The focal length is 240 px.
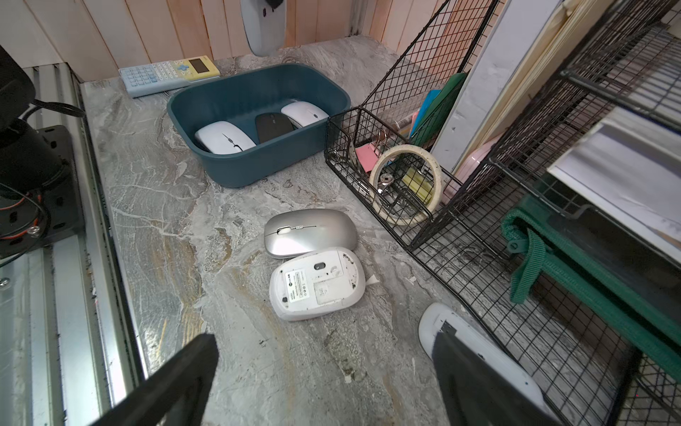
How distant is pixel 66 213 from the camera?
275mm

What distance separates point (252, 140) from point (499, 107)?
0.34m

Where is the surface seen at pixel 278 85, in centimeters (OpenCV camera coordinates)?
(-8.7, -20.4, 42.0)

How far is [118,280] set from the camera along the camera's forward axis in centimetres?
25.5

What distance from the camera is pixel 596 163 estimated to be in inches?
6.18

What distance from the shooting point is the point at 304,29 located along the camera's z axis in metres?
0.67

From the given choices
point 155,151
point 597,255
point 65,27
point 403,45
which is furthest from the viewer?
point 403,45

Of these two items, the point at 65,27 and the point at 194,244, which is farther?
the point at 65,27

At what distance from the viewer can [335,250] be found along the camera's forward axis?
0.26 metres

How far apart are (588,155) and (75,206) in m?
0.49

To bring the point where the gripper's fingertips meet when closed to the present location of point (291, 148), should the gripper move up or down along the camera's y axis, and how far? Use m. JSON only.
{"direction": "up", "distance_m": 0.131}

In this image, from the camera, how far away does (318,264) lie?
24.9 cm

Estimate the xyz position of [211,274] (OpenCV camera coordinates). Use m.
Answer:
(-0.128, 0.067, 0.264)

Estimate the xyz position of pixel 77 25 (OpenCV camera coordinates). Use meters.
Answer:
(-0.464, -0.319, 0.440)

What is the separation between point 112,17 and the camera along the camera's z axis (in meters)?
0.46

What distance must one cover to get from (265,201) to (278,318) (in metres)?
0.15

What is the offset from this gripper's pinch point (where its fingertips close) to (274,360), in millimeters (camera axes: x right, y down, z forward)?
(-51, 81, 128)

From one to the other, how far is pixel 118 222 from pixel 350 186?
29.9 cm

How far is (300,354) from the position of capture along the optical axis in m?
0.23

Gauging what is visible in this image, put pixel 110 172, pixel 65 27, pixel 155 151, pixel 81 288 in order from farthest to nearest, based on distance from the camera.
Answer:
pixel 65 27
pixel 155 151
pixel 110 172
pixel 81 288

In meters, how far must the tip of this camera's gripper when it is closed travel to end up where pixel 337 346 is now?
0.16

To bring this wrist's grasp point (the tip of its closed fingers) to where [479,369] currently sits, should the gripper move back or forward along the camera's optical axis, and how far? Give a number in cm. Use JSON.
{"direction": "back", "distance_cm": 2.5}

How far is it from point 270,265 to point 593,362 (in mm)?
358

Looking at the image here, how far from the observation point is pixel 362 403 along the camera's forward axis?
21.1 centimetres

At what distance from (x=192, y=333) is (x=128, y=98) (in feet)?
1.41

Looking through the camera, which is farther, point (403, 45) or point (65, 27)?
point (403, 45)

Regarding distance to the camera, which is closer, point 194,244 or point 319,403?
point 319,403
